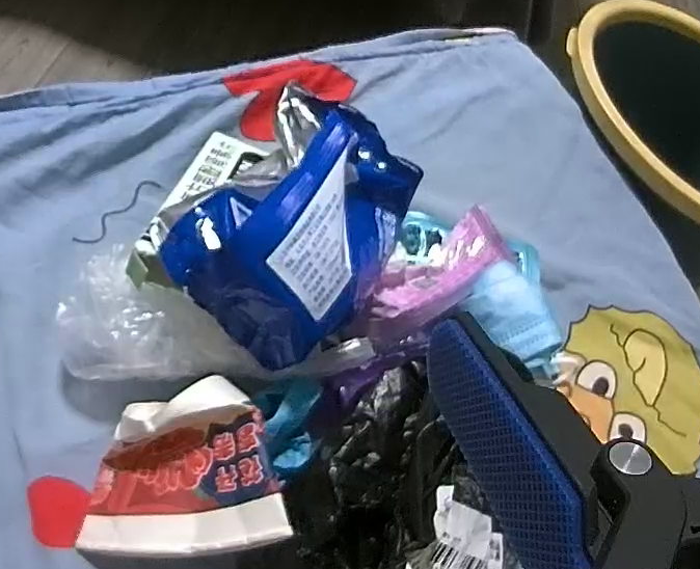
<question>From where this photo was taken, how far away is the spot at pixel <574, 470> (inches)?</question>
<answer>3.2 inches.</answer>
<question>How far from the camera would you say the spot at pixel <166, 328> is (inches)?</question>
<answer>11.0 inches.</answer>
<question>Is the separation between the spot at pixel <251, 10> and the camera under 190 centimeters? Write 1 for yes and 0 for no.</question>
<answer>1</answer>
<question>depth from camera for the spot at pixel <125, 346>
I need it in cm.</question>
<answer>27.9 centimeters.</answer>
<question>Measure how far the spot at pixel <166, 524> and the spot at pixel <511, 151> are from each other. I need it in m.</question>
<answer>0.325 meters.</answer>
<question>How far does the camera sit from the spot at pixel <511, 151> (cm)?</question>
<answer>43.5 centimeters.</answer>
